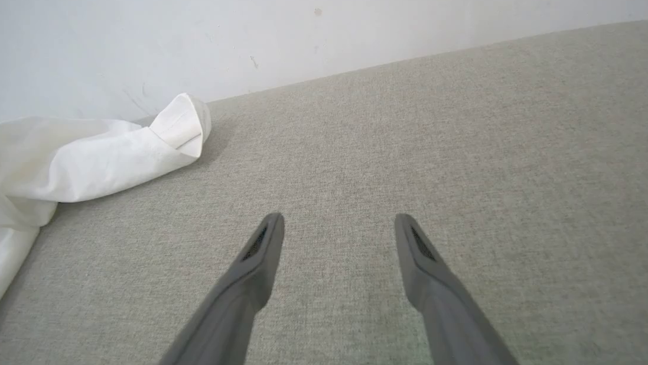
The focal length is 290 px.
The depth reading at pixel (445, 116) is twenty-one centimetres.
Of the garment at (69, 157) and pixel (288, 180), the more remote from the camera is the garment at (69, 157).
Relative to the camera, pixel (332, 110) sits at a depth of twenty-six centimetres.
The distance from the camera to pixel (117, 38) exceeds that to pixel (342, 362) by thirty-six centimetres.
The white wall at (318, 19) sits forty-two centimetres from the camera.
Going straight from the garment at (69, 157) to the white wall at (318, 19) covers thirty-four centimetres.
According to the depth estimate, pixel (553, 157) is sixteen centimetres from the camera.
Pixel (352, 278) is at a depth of fourteen centimetres.
